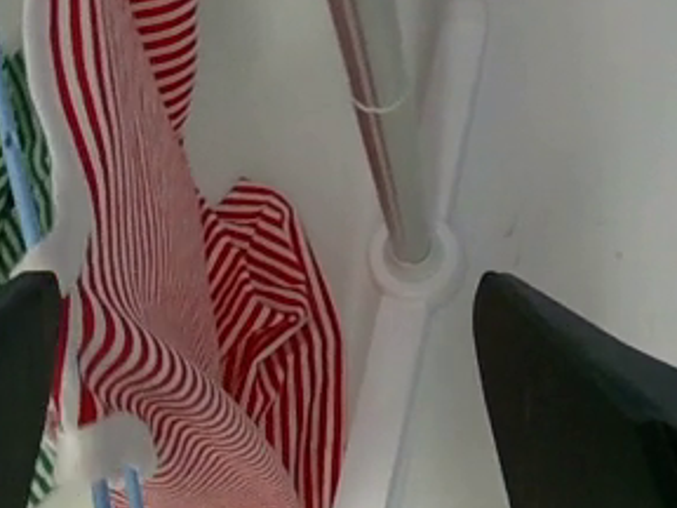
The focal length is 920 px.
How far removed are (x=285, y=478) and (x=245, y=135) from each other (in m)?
0.262

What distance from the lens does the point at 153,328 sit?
0.283 m

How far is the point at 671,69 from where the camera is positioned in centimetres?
60.8

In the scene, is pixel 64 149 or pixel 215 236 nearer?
pixel 64 149

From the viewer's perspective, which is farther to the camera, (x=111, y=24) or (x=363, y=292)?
(x=363, y=292)

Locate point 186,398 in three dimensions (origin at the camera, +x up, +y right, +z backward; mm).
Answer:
(-42, -45, -275)

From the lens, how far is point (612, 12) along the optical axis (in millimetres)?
624

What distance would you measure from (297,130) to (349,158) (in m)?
0.042

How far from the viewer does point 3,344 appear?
117mm

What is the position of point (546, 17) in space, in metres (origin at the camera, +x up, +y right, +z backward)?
(0.162, 0.142, -0.629)

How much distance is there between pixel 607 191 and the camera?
590mm

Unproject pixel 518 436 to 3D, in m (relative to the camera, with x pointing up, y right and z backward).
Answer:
(-0.025, 0.024, -0.130)

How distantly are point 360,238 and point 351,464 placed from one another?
0.142m

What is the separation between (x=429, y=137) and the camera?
59.8cm

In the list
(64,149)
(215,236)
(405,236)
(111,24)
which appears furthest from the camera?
(215,236)

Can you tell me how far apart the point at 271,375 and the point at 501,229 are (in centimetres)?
17.1

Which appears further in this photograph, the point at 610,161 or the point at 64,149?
the point at 610,161

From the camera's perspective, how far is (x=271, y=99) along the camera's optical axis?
633mm

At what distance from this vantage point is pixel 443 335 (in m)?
0.573

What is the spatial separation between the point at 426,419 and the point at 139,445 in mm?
337

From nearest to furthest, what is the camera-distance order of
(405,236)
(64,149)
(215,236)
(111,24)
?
(64,149) < (111,24) < (405,236) < (215,236)

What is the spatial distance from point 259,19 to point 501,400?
1.819 ft

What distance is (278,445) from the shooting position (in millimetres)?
547
